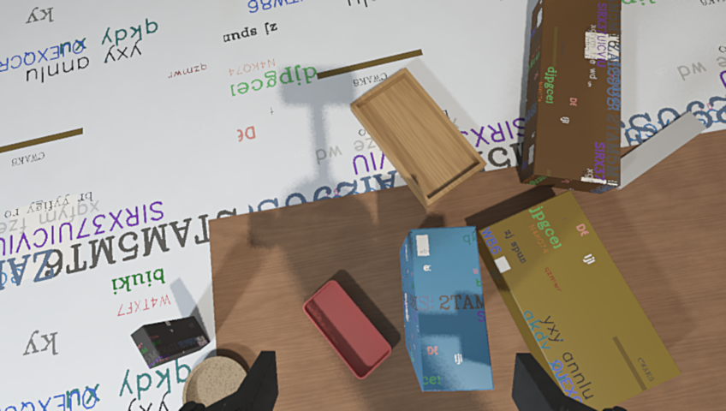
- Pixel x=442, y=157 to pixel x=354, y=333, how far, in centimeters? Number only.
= 18.6
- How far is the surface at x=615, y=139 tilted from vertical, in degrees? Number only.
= 90
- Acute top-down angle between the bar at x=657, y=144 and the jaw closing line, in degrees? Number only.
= 34
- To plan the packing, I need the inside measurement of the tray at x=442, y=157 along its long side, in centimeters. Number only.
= 12.0
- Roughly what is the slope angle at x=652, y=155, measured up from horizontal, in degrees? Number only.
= 0
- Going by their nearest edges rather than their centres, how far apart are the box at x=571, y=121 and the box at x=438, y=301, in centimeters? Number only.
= 10.2
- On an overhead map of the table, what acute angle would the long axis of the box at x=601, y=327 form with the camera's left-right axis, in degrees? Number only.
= 66
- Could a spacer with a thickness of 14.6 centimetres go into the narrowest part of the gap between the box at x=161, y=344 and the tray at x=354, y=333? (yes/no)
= No.
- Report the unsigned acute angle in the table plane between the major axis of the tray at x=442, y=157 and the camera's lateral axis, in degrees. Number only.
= 55
